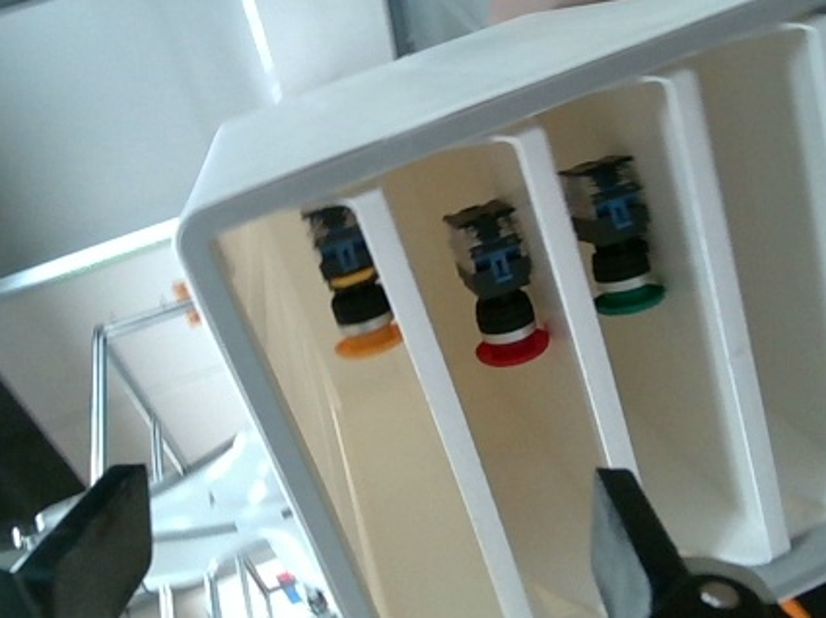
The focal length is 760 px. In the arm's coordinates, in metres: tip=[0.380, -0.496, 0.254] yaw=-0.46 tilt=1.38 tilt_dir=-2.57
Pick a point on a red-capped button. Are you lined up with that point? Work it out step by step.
Red-capped button: pixel (504, 321)
Spot straight below the gripper: right of the picture
Offset right in the picture ≈ -0.083 m
Offset up in the picture ≈ -0.179 m
Picture right, in the arm's axes = (cos(yaw), sin(yaw)) = (cos(-0.46), sin(-0.46)) = (0.896, -0.444)
Picture up, in the arm's axes = (-sin(yaw), cos(yaw)) = (0.444, 0.896)
Move = offset right × picture right + offset up × picture up = -0.083 × (0.896, -0.444) + (-0.179) × (0.444, 0.896) = (-0.154, -0.124) m
Goal = tip + move = (0.380, -0.496) + (-0.154, -0.124) = (0.226, -0.620) m
Distance to move = √((-0.154)² + (-0.124)²) = 0.198 m
Lined up (within 0.02 m)? 0.198 ≥ 0.02, so no
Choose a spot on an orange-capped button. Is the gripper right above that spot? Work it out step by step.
Orange-capped button: pixel (350, 309)
Spot straight below the gripper: right of the picture
Offset right in the picture ≈ -0.111 m
Offset up in the picture ≈ -0.166 m
Picture right, in the arm's axes = (cos(yaw), sin(yaw)) = (cos(-0.46), sin(-0.46)) = (0.896, -0.444)
Picture up, in the arm's axes = (-sin(yaw), cos(yaw)) = (0.444, 0.896)
Move = offset right × picture right + offset up × picture up = -0.111 × (0.896, -0.444) + (-0.166) × (0.444, 0.896) = (-0.173, -0.099) m
Goal = tip + move = (0.380, -0.496) + (-0.173, -0.099) = (0.207, -0.595) m
Distance to move = √((-0.173)² + (-0.099)²) = 0.199 m
Lined up (within 0.02 m)? 0.199 ≥ 0.02, so no
